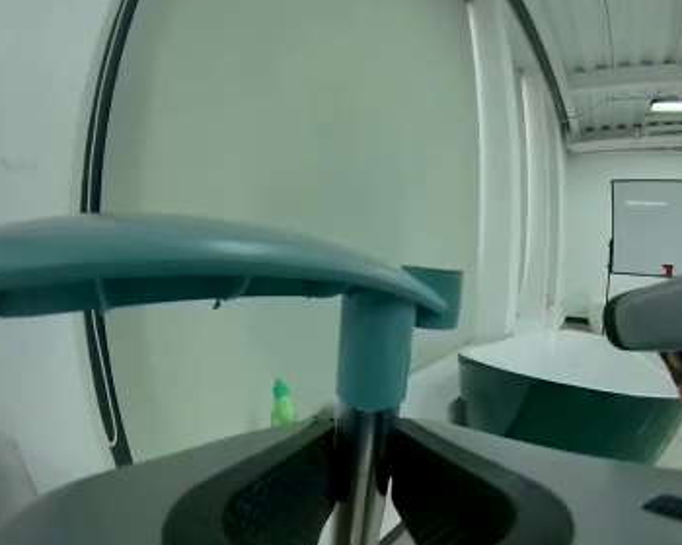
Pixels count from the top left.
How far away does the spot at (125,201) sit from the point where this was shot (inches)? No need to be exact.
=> about 18 in
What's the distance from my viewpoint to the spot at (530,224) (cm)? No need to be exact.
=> about 215 cm
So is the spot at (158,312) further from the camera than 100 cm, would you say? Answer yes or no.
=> no
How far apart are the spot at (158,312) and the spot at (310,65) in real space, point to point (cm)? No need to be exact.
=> about 69 cm
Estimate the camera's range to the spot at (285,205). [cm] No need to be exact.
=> about 68 cm
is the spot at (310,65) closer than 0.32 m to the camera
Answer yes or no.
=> no
